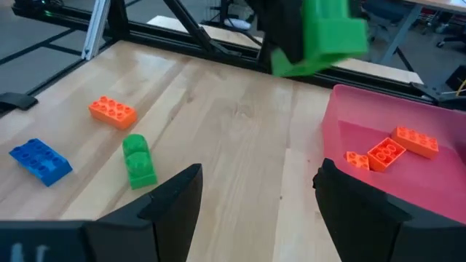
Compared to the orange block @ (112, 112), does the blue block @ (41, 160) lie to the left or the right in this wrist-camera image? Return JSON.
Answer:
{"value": "left"}
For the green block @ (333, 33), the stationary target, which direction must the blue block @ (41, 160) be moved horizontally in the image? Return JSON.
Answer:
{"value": "right"}
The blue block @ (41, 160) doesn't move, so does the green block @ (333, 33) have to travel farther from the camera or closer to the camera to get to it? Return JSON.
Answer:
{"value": "farther"}
